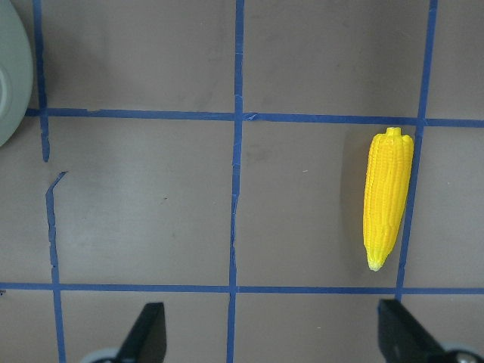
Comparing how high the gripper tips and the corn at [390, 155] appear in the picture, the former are lower.
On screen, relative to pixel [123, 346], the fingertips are higher.
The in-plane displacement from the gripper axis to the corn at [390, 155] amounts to 16cm right and 6cm up.
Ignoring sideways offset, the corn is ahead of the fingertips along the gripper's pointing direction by 26cm.
